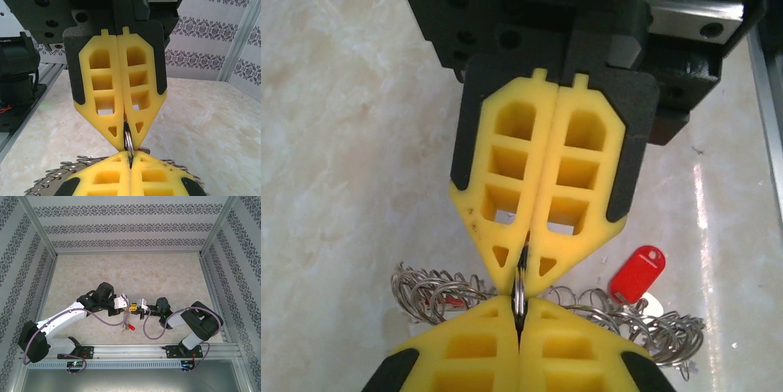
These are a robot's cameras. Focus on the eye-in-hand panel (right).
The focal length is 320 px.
- Quick one: lateral offset from the jaws to the red-headed key located at (637, 273)?
- Looks like 0.084 m right.
- How far forward until the jaws are level with the red-headed key located at (637, 273)?
- Approximately 0.111 m.
